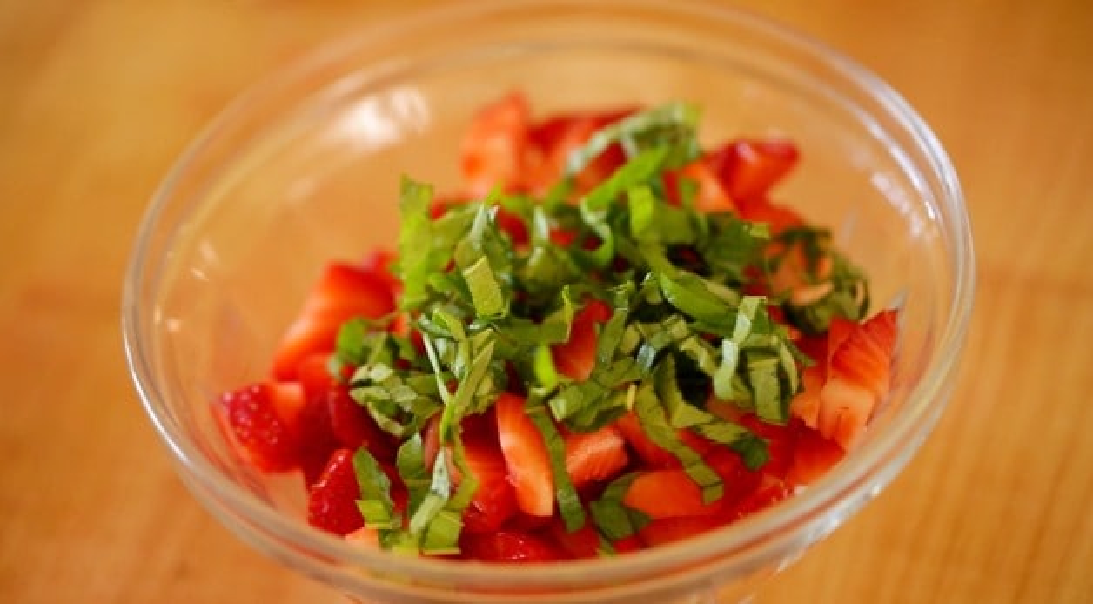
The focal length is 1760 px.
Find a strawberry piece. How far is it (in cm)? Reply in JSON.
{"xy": [857, 380], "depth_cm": 28.3}
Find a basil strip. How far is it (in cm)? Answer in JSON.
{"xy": [557, 465], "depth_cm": 27.3}
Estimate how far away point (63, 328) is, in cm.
35.7
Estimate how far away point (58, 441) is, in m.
0.338
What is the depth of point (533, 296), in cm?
29.6
